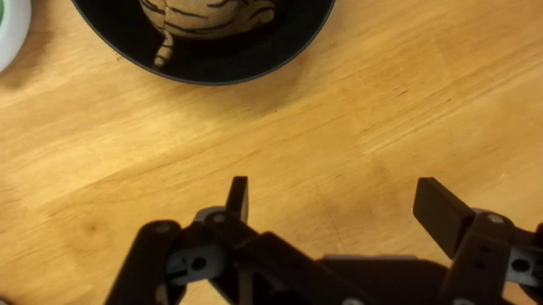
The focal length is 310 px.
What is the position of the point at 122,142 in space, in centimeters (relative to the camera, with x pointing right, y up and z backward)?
(-11.9, 0.9, -24.7)

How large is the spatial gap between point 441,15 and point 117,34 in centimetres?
27.4

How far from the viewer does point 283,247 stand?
0.09m

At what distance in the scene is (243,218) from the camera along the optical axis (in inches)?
5.21

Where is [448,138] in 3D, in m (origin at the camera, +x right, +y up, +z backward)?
(0.166, 0.015, -0.295)

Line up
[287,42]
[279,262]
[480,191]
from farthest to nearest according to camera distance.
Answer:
[480,191], [287,42], [279,262]

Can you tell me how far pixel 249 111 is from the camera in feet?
0.86

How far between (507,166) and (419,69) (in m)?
0.13

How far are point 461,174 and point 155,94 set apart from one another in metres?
0.29

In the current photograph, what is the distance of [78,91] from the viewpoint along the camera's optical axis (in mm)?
240

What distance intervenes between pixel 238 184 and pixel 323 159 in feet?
0.47

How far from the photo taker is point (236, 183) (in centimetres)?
14.5

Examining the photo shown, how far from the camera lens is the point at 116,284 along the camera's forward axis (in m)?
0.08

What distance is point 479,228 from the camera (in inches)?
4.20

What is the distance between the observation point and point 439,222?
0.14 metres

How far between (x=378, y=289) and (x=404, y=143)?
0.23 meters

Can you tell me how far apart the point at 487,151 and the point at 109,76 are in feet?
1.14

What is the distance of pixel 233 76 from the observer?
0.21m

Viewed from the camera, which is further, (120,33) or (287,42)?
(287,42)

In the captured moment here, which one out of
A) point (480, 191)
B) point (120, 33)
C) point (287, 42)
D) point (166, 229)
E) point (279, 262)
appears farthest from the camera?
point (480, 191)

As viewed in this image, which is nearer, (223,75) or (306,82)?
(223,75)

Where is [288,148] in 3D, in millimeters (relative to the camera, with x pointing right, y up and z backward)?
(13, 5, -269)

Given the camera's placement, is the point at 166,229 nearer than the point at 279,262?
No
